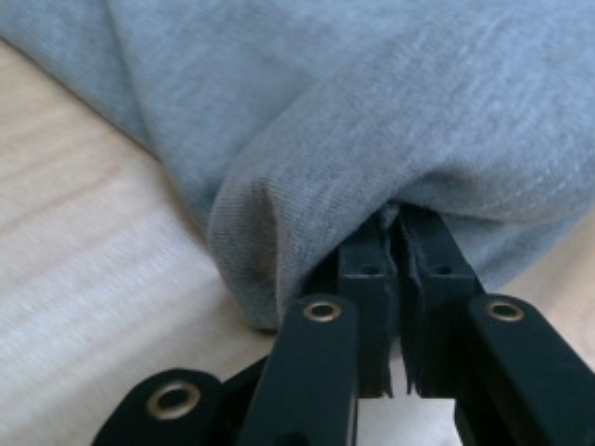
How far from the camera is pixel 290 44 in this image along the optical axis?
0.434ft

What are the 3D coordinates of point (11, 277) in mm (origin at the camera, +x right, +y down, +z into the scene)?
(-67, 13, 113)

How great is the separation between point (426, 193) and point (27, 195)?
0.102 m

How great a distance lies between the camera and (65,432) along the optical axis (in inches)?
3.99

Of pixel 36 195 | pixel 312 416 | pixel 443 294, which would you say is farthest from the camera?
pixel 36 195

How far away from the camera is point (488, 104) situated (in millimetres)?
88

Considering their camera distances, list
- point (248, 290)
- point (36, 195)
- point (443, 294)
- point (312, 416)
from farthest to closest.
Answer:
point (36, 195) > point (248, 290) > point (443, 294) > point (312, 416)

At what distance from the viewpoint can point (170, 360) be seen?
111 mm

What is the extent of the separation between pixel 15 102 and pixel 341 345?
4.84 inches

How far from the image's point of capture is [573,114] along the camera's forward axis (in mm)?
90

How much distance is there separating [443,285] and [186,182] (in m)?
0.067

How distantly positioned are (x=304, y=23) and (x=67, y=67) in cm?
6.7

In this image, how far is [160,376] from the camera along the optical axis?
0.065m

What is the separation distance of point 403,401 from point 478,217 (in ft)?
0.169

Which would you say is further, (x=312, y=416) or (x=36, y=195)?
(x=36, y=195)

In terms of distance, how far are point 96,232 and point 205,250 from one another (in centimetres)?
2.8

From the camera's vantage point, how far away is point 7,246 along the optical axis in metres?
0.116

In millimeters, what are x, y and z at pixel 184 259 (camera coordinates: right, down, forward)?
(-29, 10, 123)

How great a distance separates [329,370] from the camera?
0.196 feet

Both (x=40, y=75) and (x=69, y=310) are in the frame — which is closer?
(x=69, y=310)

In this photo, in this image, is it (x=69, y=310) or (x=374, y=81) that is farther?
(x=69, y=310)

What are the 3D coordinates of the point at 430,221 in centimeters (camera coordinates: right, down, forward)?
(2.9, 0.0, 9.3)

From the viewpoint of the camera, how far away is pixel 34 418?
10.2 cm
